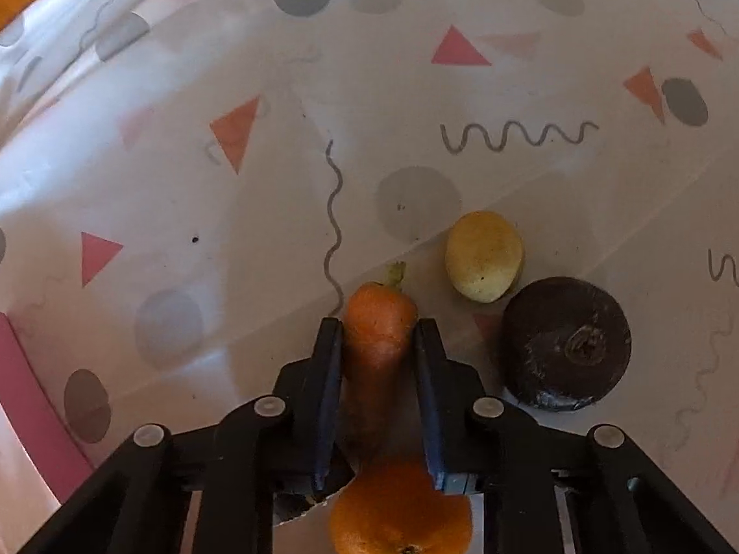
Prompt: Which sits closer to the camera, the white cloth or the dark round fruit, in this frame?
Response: I'd say the dark round fruit.

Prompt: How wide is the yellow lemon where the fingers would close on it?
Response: About 25 millimeters, judging by the image.

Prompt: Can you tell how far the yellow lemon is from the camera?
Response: The camera is 116 millimeters from the yellow lemon.

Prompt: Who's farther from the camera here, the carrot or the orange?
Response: The carrot is further away.

